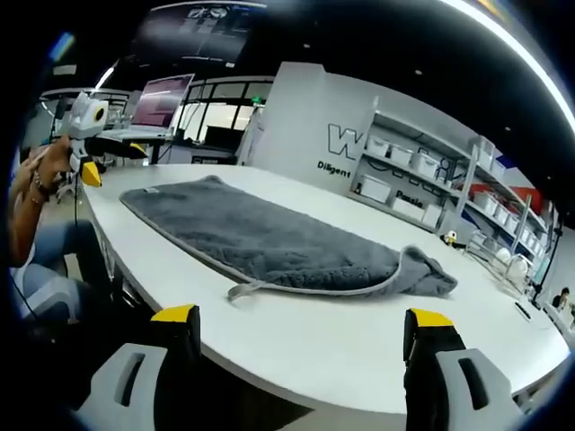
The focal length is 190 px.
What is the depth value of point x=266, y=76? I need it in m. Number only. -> 3.038
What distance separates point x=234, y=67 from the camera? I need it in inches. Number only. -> 111.9
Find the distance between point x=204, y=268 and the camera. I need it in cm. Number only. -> 19.2
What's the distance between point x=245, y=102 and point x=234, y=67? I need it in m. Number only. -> 0.922
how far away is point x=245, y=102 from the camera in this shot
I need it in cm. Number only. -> 332.0
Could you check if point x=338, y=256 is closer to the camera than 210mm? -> no
